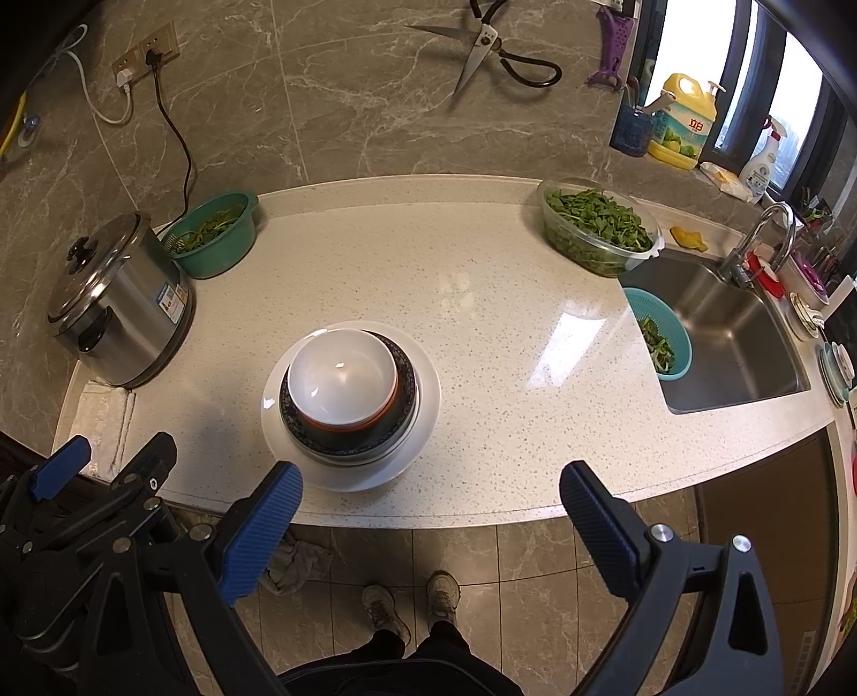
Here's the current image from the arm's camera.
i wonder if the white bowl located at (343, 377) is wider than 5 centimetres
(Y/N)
Y
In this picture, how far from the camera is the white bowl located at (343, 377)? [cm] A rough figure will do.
36 centimetres
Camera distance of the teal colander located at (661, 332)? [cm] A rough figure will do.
71 centimetres
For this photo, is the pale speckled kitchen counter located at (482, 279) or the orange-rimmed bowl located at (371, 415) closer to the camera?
The orange-rimmed bowl
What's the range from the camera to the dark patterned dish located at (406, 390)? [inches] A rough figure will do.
14 inches
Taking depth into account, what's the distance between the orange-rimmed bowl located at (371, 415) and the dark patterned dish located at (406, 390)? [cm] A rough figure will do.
5 centimetres
